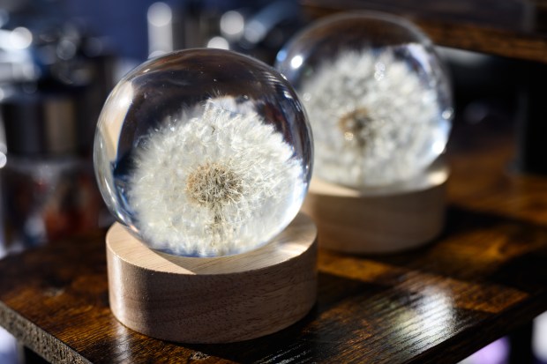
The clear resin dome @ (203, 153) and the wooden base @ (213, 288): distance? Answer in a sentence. The clear resin dome @ (203, 153) and the wooden base @ (213, 288) sit about 49 mm from each other.
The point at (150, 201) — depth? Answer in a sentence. The camera sees the point at (150, 201) at a depth of 428 mm.
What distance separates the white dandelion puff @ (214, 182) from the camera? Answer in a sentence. The picture puts the white dandelion puff @ (214, 182) at a depth of 427 mm.
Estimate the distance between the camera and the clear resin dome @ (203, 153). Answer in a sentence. From the lens, the clear resin dome @ (203, 153) is about 424 mm away.
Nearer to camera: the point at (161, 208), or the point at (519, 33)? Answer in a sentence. Between the point at (161, 208) and the point at (519, 33), the one more in the foreground is the point at (161, 208).
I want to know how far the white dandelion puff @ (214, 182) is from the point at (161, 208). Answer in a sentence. The white dandelion puff @ (214, 182) and the point at (161, 208) are 22 mm apart.
